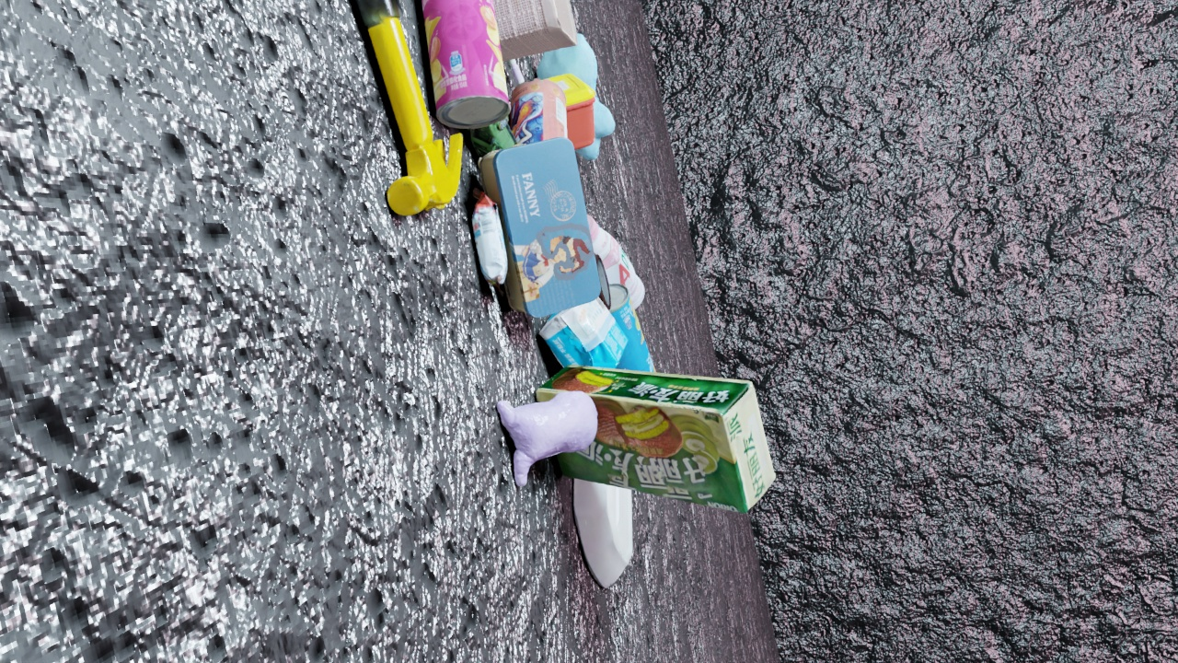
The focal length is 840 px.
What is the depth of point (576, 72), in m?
1.153
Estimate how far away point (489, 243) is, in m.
0.797
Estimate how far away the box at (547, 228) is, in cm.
84.5
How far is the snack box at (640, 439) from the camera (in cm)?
86.0
